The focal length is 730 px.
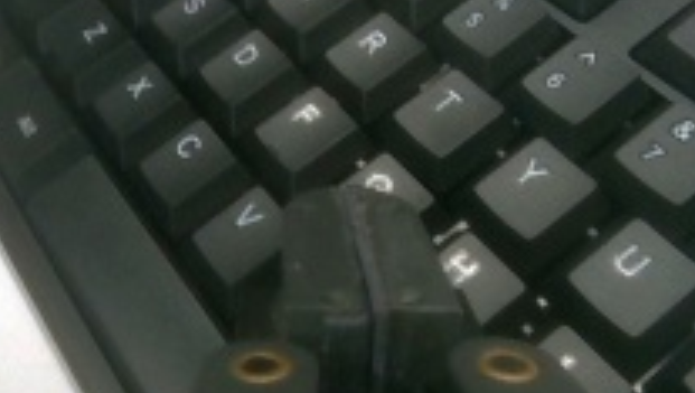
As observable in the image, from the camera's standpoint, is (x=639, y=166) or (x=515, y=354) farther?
(x=639, y=166)

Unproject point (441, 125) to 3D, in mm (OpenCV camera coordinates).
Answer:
(15, -11, 120)

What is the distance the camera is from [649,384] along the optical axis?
10.0 cm

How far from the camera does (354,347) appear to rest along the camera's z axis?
0.240 ft

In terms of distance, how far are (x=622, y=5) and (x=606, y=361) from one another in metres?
0.063

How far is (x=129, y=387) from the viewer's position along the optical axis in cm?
11.0

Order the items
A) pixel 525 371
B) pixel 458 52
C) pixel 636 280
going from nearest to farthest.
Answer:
pixel 525 371 → pixel 636 280 → pixel 458 52

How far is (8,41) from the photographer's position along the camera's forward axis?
147 millimetres

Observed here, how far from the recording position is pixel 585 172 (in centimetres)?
11.2

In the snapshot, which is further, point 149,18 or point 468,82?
point 149,18

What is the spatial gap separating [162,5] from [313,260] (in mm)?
86

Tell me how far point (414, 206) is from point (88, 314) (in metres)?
0.055

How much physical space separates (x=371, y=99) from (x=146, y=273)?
0.157 ft

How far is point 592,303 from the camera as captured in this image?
10.3 cm

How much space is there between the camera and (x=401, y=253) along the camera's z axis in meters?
0.084

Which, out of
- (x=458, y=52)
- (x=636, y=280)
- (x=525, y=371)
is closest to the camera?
(x=525, y=371)

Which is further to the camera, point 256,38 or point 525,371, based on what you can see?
point 256,38

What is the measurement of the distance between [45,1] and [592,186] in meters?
0.115

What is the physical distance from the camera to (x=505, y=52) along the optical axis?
0.126m

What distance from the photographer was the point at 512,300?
104 mm

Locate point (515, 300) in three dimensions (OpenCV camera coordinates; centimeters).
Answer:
(2.3, 1.5, 10.5)

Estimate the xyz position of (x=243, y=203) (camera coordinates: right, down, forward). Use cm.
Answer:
(-1.7, 0.1, 11.8)

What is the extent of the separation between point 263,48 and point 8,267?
0.220 feet
